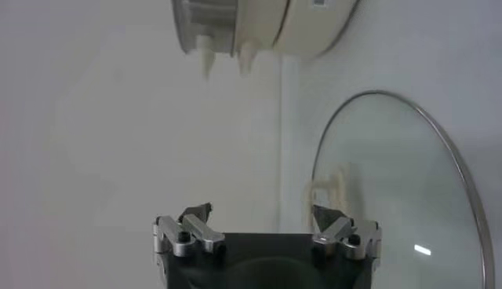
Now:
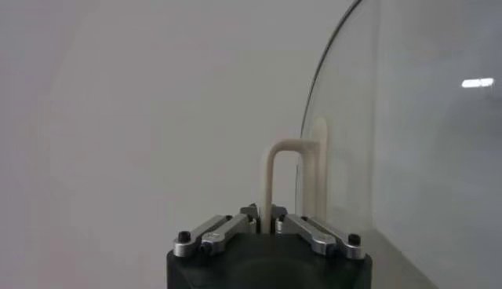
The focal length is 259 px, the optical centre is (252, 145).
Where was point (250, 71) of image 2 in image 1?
[169, 131]
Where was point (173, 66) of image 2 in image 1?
[98, 122]
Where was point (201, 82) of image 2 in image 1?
[124, 138]
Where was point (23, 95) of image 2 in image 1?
out of view
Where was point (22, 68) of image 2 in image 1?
out of view
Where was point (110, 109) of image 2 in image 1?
[31, 159]
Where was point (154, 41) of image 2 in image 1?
[82, 99]
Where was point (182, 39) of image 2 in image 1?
[108, 100]
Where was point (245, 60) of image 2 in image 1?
[165, 121]
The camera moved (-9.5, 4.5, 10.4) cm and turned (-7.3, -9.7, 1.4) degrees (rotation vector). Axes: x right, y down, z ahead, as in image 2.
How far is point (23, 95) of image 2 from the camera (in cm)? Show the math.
Same point in image 1: out of view, so can't triangulate
Estimated depth ≈ 62.1 cm
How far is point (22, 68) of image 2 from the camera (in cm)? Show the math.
Same point in image 1: out of view, so can't triangulate
Estimated depth ≈ 61.3 cm
